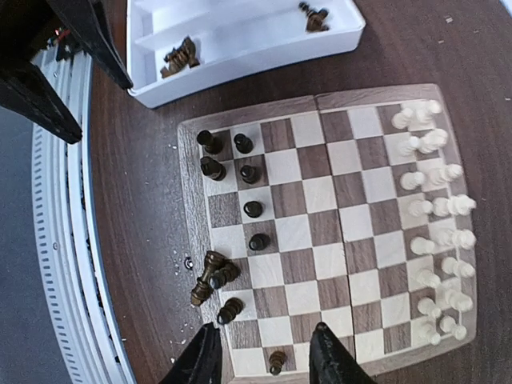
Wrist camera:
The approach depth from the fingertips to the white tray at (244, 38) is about 11 inches.
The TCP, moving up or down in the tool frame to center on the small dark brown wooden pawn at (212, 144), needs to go 1 inch up.
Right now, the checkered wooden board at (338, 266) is 6 inches from the gripper tips.
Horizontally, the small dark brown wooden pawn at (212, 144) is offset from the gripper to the left.
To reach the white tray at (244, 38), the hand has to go left.
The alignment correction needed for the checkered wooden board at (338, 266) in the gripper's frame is 3 inches right and 3 inches down.
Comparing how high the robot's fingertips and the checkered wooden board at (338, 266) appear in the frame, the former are lower.
